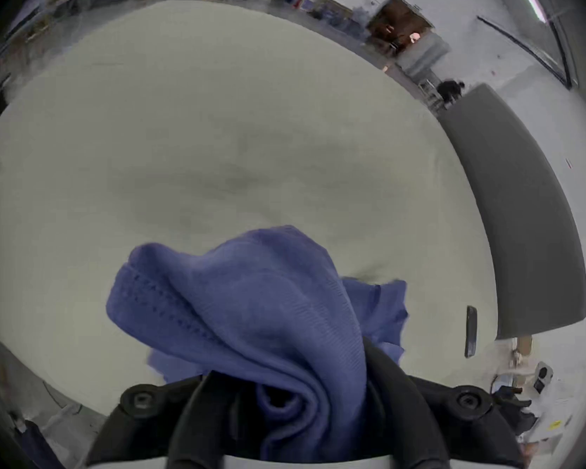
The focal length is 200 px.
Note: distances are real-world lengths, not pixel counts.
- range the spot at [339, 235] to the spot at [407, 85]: 551 centimeters
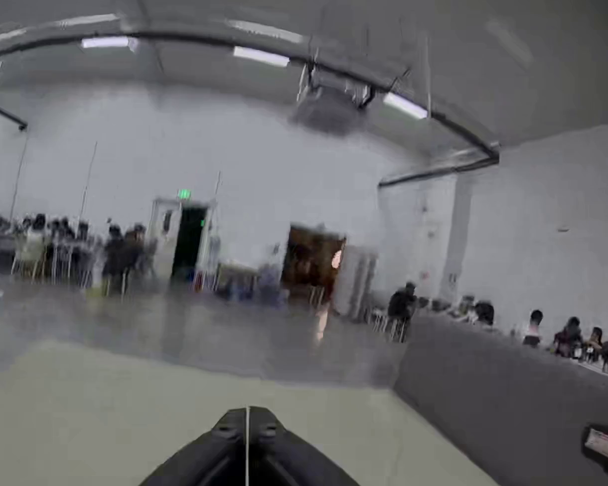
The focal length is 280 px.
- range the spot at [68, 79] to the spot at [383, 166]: 902 centimeters
